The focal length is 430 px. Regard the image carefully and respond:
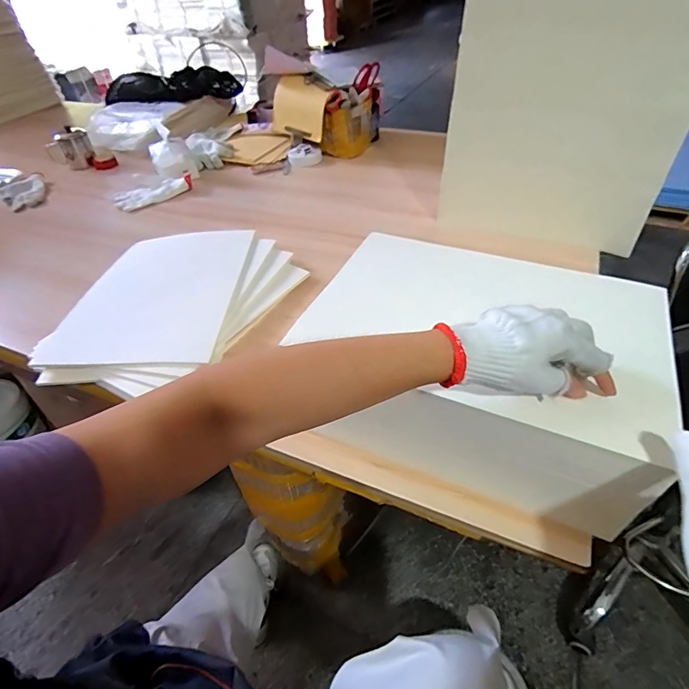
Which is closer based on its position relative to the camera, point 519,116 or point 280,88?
point 519,116

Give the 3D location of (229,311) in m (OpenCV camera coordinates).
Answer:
(-0.200, -0.058, 0.742)

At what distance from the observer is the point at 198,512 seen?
1452 millimetres

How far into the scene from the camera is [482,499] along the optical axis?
0.501 meters

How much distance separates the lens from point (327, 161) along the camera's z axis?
130.6cm

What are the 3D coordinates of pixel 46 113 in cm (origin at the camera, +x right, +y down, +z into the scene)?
(-140.4, -109.0, 200.3)

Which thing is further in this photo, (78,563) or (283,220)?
(78,563)

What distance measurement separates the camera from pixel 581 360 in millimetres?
366

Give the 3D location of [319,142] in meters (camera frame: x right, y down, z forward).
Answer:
(-0.075, -0.612, 1.285)

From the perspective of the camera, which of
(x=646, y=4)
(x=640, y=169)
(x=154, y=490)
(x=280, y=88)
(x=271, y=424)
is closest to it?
(x=154, y=490)

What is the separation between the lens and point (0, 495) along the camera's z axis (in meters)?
0.224

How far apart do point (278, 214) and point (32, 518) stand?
94.1cm

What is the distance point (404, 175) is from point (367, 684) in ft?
3.758

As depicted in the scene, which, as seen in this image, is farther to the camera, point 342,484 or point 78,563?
point 78,563

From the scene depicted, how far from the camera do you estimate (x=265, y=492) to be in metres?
0.780

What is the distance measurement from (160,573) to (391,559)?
0.739 meters

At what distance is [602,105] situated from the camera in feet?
2.532

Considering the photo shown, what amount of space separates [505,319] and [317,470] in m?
0.300

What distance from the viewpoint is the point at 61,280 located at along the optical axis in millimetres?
996

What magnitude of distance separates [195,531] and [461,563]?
2.849 feet

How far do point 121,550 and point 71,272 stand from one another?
91.7 centimetres

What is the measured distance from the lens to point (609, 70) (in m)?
0.735

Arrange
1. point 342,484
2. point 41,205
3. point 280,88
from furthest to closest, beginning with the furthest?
point 280,88, point 41,205, point 342,484
